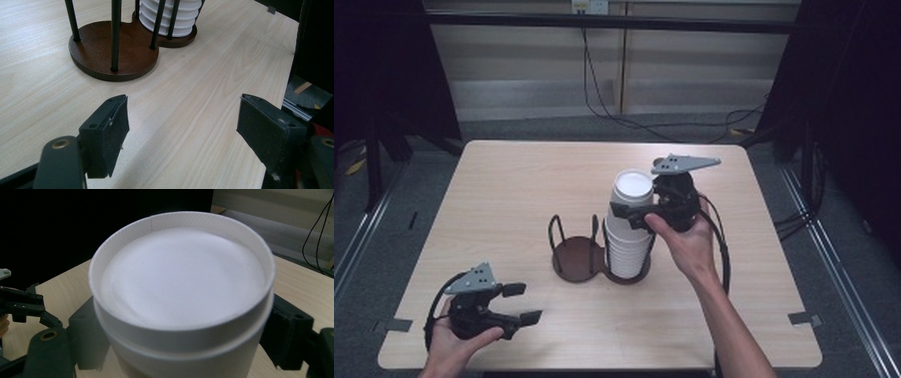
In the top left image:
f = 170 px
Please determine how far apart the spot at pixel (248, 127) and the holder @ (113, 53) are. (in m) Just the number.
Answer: 0.133
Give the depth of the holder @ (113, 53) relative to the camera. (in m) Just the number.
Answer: 0.165
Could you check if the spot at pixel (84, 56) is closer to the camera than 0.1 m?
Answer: No
